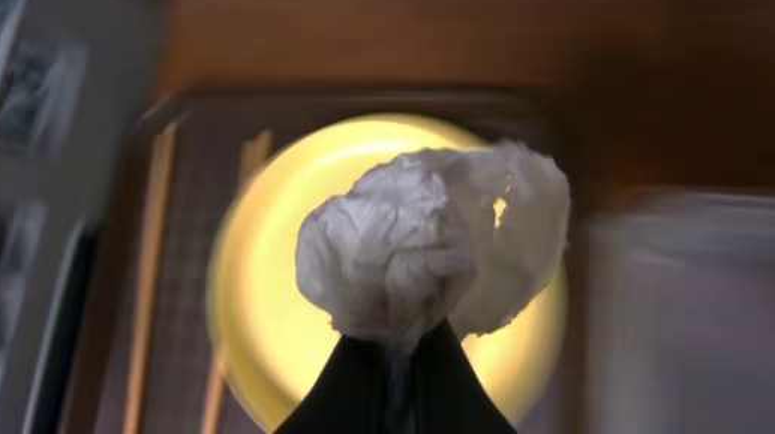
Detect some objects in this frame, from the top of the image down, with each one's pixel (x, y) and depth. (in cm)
- dark brown tray: [213, 127], 31.2 cm
- wooden chopstick: [162, 148], 31.4 cm
- wooden chopstick: [257, 150], 30.1 cm
- yellow bowl: [270, 344], 26.5 cm

